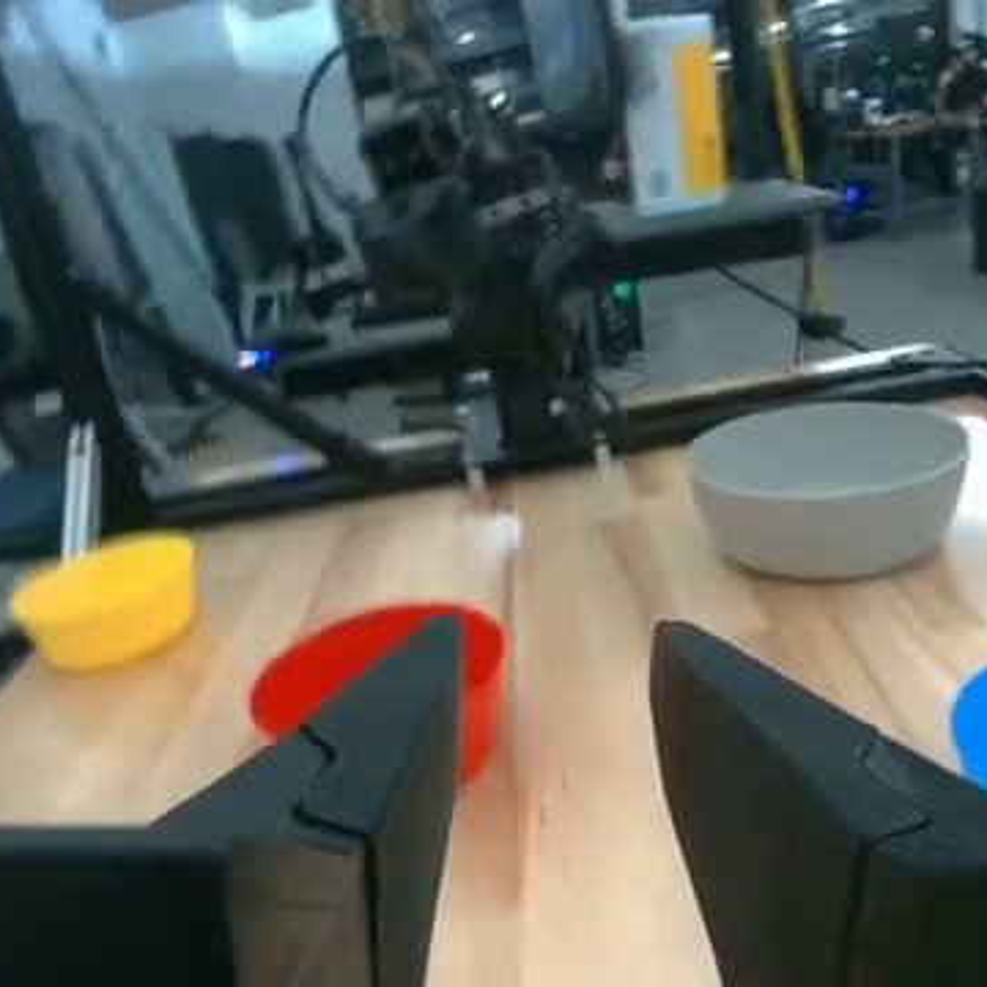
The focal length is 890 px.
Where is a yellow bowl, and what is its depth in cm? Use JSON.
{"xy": [102, 607], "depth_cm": 54.7}
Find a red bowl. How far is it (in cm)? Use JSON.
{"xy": [305, 675], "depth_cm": 44.1}
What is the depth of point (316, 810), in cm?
6.1
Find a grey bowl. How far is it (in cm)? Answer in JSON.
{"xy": [815, 505], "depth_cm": 46.4}
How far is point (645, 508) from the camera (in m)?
0.638
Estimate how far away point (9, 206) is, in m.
0.707
